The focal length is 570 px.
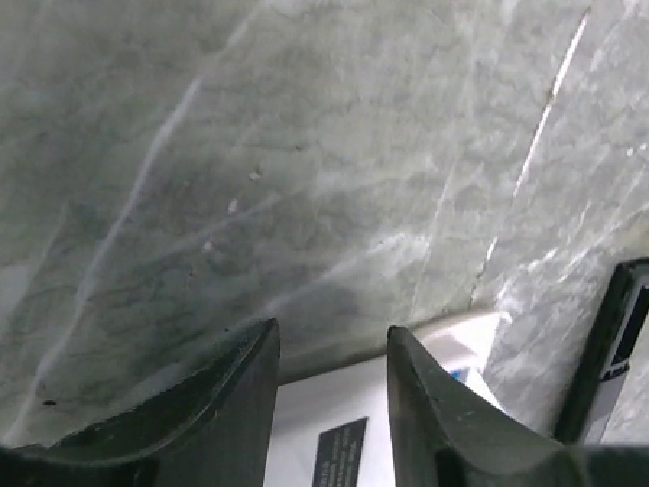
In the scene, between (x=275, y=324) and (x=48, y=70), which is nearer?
(x=48, y=70)

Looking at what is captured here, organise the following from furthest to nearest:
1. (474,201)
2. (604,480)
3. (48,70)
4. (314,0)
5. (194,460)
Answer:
(474,201)
(314,0)
(48,70)
(194,460)
(604,480)

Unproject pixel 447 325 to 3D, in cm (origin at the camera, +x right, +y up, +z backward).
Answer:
(4.3, -2.9, -19.5)

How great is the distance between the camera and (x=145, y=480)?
2.27 inches

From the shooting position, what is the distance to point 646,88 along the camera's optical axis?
21.8cm

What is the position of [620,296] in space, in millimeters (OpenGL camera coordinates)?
(143, -26, -263)

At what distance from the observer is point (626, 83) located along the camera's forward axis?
0.21m

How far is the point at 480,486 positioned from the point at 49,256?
0.10 m

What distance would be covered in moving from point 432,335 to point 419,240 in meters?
0.04

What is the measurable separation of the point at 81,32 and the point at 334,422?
12.8 centimetres

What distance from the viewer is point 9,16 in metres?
0.09

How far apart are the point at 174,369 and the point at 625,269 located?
21.9 centimetres

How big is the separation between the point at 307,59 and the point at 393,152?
0.124ft

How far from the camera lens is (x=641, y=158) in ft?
0.78

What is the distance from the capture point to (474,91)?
0.533 ft

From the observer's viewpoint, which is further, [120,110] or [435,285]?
[435,285]

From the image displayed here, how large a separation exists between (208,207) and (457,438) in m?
0.08

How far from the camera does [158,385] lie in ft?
0.45

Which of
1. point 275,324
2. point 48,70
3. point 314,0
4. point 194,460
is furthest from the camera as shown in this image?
point 275,324

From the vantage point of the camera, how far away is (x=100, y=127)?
0.356ft

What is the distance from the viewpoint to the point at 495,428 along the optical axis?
0.260 feet

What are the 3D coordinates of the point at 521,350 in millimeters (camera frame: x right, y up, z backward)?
(86, -47, -241)

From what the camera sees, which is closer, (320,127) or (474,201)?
(320,127)
